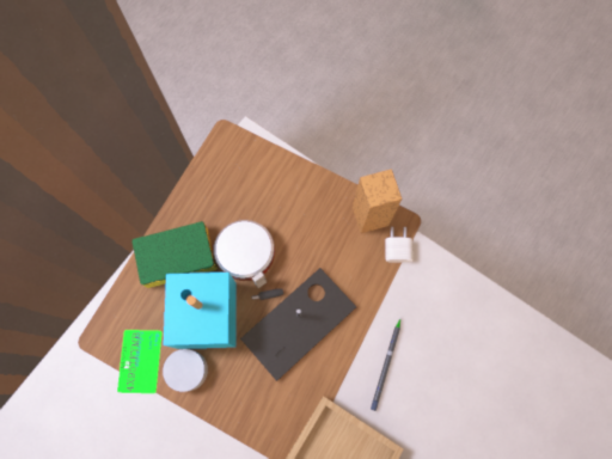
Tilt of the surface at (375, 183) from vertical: 90°
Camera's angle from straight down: 16°
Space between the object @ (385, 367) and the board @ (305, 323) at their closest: 6.0 cm
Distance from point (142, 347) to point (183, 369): 7.7 cm
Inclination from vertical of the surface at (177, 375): 90°
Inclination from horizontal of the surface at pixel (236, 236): 0°
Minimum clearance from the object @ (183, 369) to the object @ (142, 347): 1.4 cm
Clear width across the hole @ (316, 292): 2.5 cm
